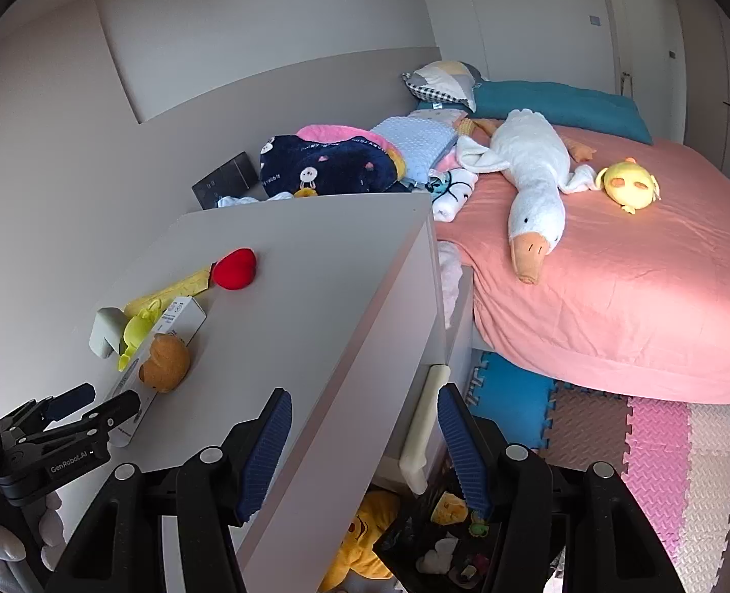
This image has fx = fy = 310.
Pixel (218, 215) closer than 80 cm to the lens? (Y/N)

Y.

Need depth of pixel (264, 421) from the camera. A rough figure will do.

Depth: 9 cm.

Is pixel (513, 413) out past 40 cm from the camera? (Y/N)

Y.

Please estimate how far pixel (296, 435) lies from pixel (541, 110). A rough figure will do.

About 183 cm apart.

